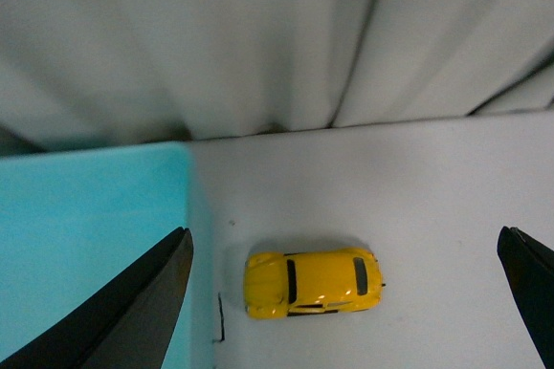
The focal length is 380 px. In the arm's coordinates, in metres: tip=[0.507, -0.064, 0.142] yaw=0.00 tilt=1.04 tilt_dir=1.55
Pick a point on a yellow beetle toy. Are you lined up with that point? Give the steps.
Yellow beetle toy: at (312, 282)
Going straight down, the gripper lands at: (305, 313)
Offset right in the image ≈ 0.004 m
Offset up in the image ≈ 0.019 m
Image right, in the arm's axes = (cos(yaw), sin(yaw)) = (cos(0.00), sin(0.00)) = (1.000, 0.000)
Image up, in the arm's axes = (-sin(yaw), cos(yaw)) = (0.000, 1.000)
Move = offset right * image right + offset up * image up = 0.004 * (1.000, 0.000) + 0.019 * (0.000, 1.000) = (0.004, 0.019) m
Goal = tip + move = (0.507, -0.064) + (0.004, 0.019) = (0.511, -0.045) m
Length of the move = sqrt(0.004^2 + 0.019^2) = 0.019 m
Lined up (within 0.02 m)? 0.019 < 0.02, so yes
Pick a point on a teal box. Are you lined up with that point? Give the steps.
Teal box: at (86, 229)
Going straight down, the gripper lands at: (305, 313)
Offset right in the image ≈ -0.175 m
Offset up in the image ≈ 0.061 m
Image right, in the arm's axes = (cos(yaw), sin(yaw)) = (cos(0.00), sin(0.00)) = (1.000, 0.000)
Image up, in the arm's axes = (-sin(yaw), cos(yaw)) = (0.000, 1.000)
Move = offset right * image right + offset up * image up = -0.175 * (1.000, 0.000) + 0.061 * (0.000, 1.000) = (-0.175, 0.061) m
Goal = tip + move = (0.507, -0.064) + (-0.175, 0.061) = (0.332, -0.003) m
Length of the move = sqrt((-0.175)^2 + 0.061^2) = 0.185 m
Lined up (within 0.02 m)? 0.185 >= 0.02, so no
